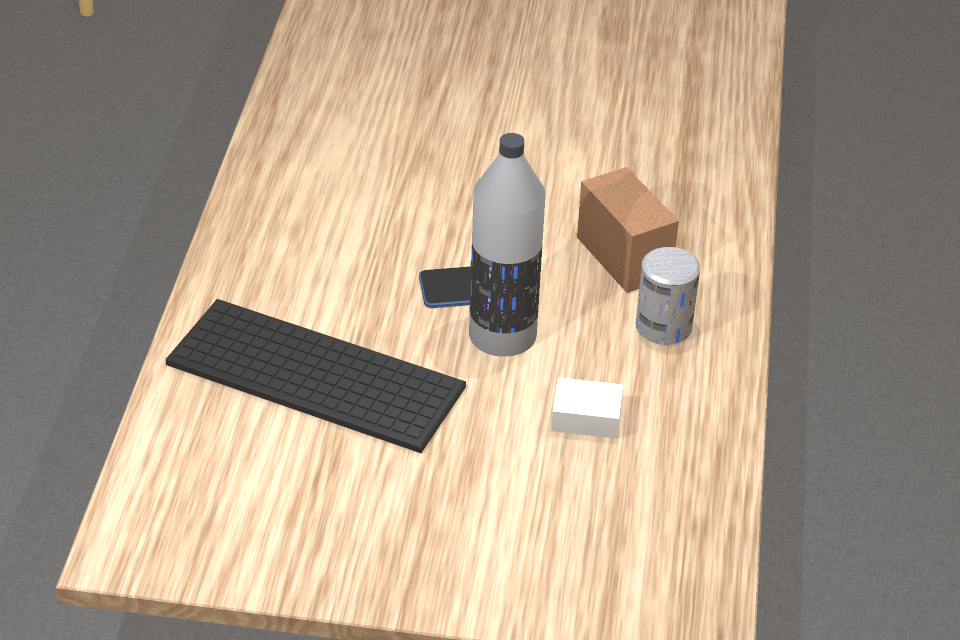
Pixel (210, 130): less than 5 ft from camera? no
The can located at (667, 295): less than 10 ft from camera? yes
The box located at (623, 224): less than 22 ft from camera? yes
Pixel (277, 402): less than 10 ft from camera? yes
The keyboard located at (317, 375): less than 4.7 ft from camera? no
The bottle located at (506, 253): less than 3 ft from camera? no
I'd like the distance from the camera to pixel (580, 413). 8.1 ft
